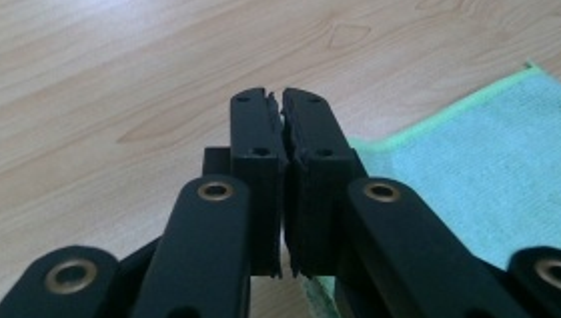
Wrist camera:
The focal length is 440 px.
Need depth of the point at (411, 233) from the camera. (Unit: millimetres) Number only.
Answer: 69
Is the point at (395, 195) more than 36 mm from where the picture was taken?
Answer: yep
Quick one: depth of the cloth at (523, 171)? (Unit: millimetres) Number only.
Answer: 224
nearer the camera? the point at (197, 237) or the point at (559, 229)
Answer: point at (197, 237)
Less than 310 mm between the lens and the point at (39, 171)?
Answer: yep
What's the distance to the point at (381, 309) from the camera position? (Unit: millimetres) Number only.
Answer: 76
